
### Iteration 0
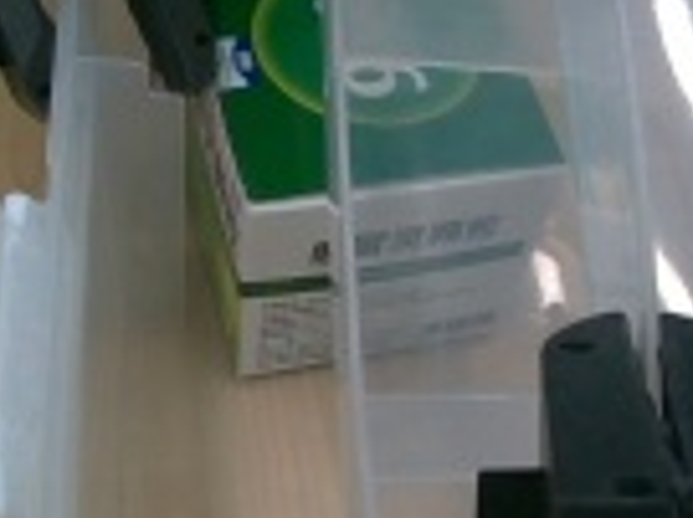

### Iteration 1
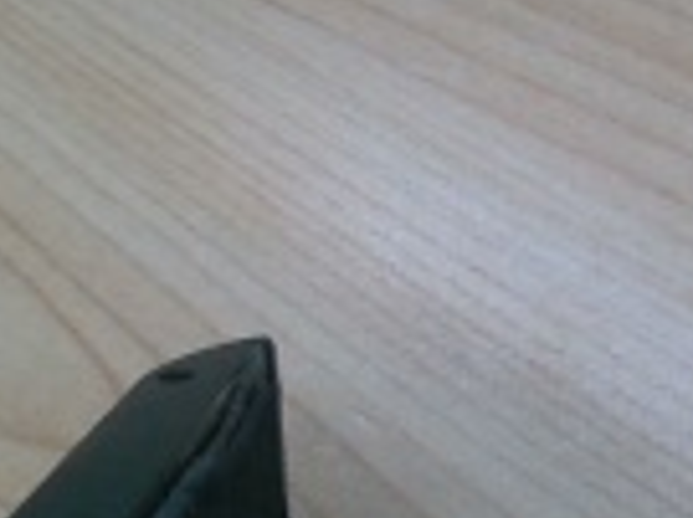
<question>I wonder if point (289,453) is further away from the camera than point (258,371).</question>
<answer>Yep.</answer>
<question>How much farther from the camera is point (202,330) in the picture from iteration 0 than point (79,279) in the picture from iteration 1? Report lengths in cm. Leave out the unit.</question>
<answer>18.6</answer>
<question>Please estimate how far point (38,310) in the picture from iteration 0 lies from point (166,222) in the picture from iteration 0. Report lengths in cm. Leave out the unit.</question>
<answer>11.9</answer>
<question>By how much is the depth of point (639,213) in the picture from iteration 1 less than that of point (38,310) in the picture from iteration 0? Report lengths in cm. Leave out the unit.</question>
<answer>8.6</answer>
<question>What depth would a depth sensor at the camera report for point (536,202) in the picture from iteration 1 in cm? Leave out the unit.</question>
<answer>12.8</answer>
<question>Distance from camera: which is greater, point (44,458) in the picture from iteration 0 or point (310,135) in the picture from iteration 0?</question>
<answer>point (310,135) in the picture from iteration 0</answer>
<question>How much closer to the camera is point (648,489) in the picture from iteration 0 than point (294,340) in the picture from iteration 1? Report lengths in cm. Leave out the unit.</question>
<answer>4.4</answer>
